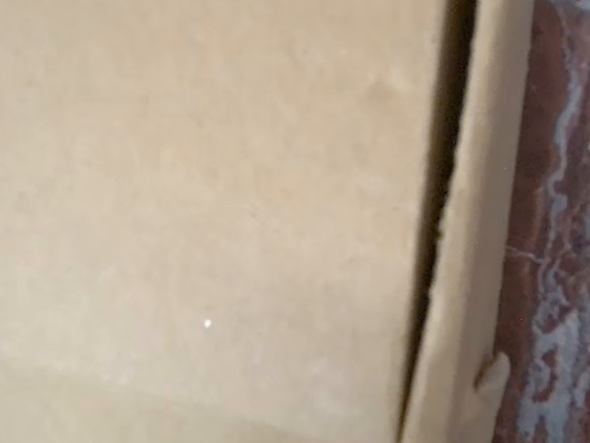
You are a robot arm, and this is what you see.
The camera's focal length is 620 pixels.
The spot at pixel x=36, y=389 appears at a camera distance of 109 millimeters.
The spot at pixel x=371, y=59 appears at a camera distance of 78 millimeters.
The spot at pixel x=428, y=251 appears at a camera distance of 78 millimeters.
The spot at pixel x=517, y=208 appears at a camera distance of 116 millimeters.
